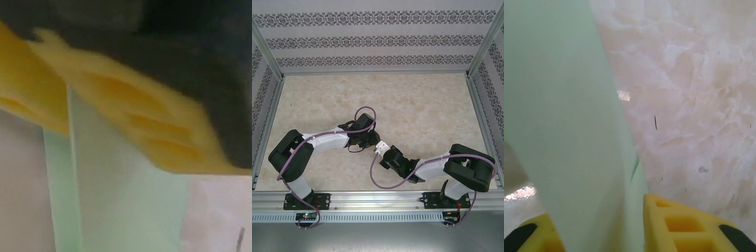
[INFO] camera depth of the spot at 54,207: 13.4 cm
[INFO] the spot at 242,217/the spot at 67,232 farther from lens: The spot at 242,217
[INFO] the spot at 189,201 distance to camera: 15.5 cm
